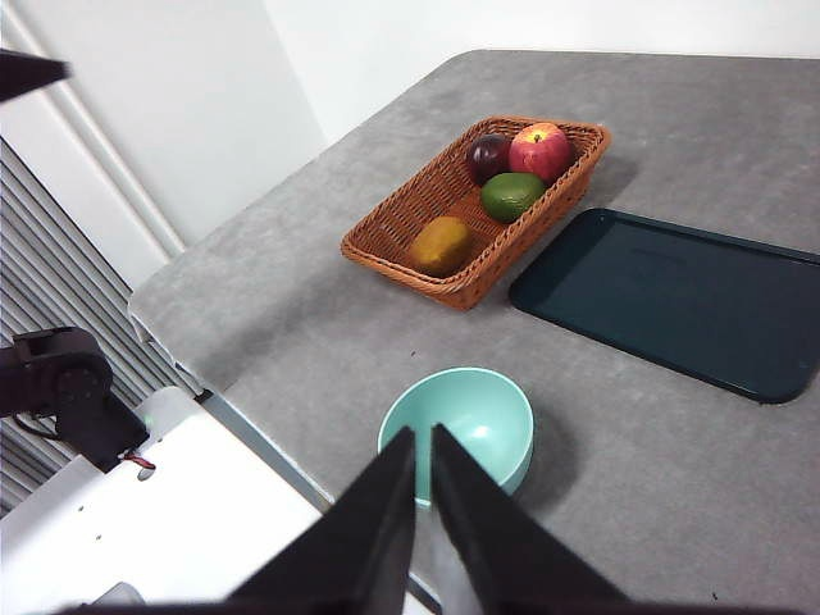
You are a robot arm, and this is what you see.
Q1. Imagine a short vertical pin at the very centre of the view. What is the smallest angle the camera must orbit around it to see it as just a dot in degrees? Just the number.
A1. 50

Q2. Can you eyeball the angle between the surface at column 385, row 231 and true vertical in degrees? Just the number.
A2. 18

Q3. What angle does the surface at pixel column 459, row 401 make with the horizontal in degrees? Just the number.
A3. 58

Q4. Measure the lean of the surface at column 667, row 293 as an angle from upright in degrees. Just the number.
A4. 89

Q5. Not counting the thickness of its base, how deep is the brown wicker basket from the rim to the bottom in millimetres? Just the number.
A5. 54

